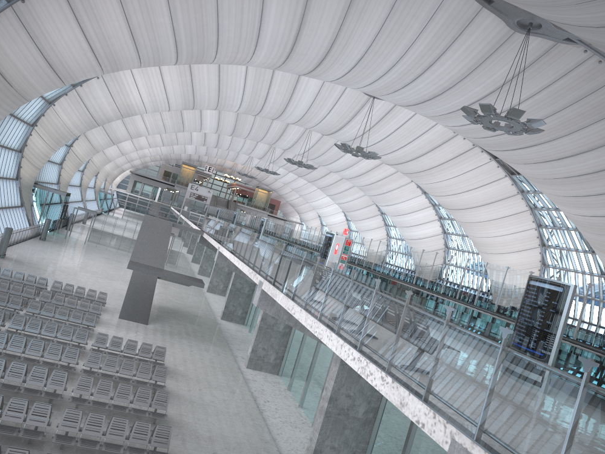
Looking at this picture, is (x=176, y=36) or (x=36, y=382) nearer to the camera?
(x=36, y=382)

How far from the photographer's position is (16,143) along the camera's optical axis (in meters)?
40.3

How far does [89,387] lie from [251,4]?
19.1 meters

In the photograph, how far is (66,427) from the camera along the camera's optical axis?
492 inches

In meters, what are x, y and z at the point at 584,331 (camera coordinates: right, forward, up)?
(6.18, 11.77, -2.29)

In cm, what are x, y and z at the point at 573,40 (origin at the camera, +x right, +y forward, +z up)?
(1346, 2661, 923)

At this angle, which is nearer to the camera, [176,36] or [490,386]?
[490,386]

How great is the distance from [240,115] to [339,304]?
5591cm

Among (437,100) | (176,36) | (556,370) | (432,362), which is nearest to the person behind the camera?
(556,370)

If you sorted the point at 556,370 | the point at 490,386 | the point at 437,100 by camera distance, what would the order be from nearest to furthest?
1. the point at 556,370
2. the point at 490,386
3. the point at 437,100

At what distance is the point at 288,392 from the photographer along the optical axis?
22738 mm

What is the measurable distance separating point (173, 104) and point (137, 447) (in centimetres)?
3749

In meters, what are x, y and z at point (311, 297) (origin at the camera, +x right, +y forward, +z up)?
(0.18, 10.15, -1.33)

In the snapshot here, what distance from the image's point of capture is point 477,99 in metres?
32.0

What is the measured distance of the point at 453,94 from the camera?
32.2 metres

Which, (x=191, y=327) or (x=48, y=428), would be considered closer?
(x=48, y=428)

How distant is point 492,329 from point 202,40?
2663 cm

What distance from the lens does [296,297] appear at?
435 inches

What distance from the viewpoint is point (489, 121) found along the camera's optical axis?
25737mm

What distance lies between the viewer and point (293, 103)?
46772mm

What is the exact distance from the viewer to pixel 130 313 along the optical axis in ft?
88.3

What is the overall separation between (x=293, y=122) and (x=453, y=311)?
47212 millimetres

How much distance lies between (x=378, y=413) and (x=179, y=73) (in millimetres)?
34501
